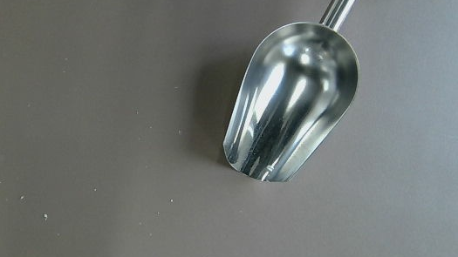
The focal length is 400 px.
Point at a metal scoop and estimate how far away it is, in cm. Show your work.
Location: (300, 81)
Endpoints: (271, 33), (358, 77)
Span in pixels = √((358 - 271)² + (77 - 33)²) = 97 px
True span ≈ 8.5 cm
Distance = focal length × true span / span in pixels = 400 × 8.5 / 97 = 35.1 cm
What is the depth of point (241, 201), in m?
0.377
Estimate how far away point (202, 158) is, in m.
0.378
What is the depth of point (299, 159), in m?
0.364
